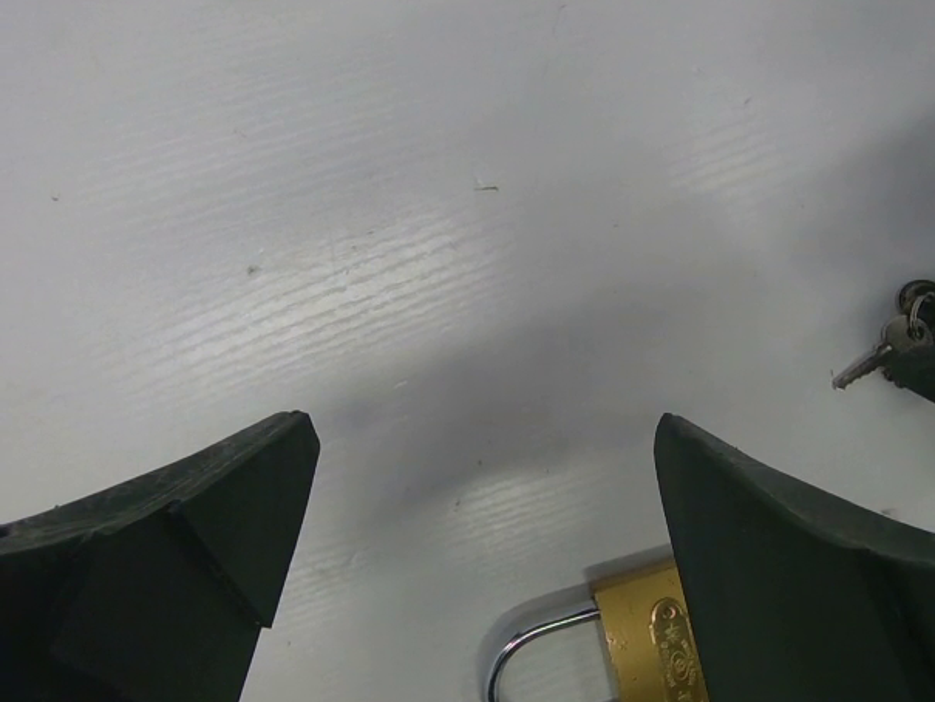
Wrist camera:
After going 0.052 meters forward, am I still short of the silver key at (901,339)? yes
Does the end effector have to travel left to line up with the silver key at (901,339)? no
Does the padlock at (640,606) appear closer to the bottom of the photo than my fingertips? Yes.
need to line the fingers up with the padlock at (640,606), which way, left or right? It's right for the padlock at (640,606).
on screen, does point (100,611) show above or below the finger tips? In the frame, point (100,611) is below the finger tips.
